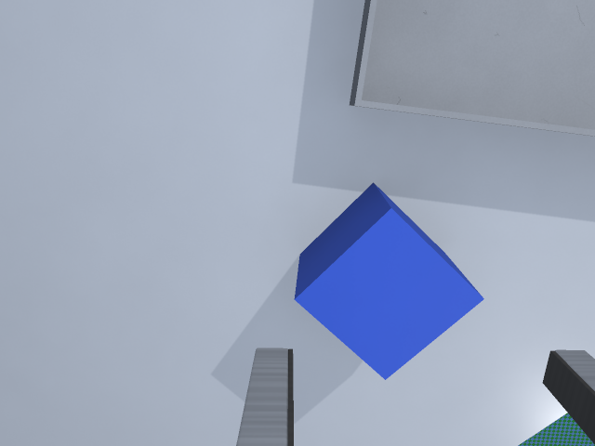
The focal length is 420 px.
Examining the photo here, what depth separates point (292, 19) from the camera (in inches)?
6.43

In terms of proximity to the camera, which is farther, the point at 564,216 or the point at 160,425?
the point at 160,425

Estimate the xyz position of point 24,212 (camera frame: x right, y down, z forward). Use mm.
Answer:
(-125, -5, 191)

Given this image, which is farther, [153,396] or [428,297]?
[153,396]

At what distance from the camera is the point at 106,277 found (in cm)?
19.8

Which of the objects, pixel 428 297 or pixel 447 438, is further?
pixel 447 438

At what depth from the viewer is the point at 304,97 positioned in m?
0.171

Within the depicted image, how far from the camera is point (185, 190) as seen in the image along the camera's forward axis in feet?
0.605

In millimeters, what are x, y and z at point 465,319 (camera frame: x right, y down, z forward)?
(78, 45, 195)

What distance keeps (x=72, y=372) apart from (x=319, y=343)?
12.7cm

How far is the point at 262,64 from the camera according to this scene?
16.8 cm

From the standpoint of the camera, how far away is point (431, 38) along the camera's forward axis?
16.0 cm

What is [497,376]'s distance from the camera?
0.664ft

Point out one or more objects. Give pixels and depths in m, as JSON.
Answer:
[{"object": "block", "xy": [381, 283], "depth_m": 0.143}]

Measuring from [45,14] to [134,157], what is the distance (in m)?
0.064

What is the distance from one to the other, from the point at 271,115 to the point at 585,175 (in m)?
0.134

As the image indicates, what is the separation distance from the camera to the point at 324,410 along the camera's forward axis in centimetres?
21.3

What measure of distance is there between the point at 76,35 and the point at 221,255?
108 millimetres
